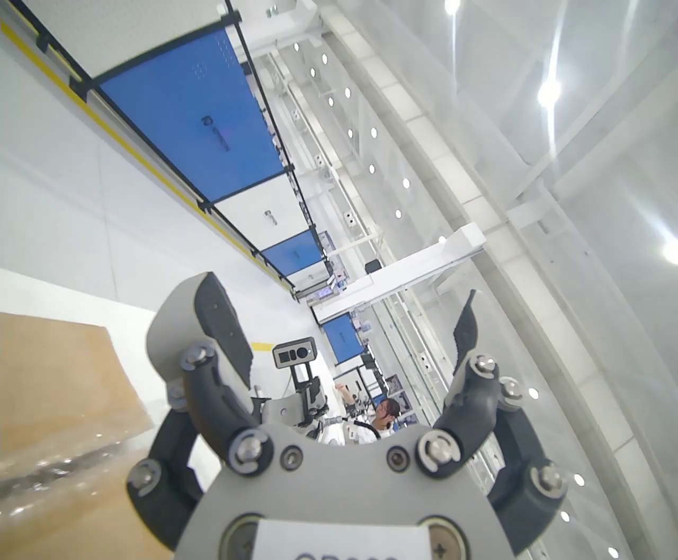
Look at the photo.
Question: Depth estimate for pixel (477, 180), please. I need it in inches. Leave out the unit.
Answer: 180.8

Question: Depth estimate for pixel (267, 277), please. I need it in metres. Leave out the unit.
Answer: 4.522

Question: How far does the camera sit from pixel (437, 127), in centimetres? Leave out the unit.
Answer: 482.2

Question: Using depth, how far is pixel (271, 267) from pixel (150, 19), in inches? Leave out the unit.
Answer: 153.5

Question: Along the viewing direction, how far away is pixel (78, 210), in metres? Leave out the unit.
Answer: 1.213

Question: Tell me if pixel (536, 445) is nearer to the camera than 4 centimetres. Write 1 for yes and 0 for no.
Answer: 0

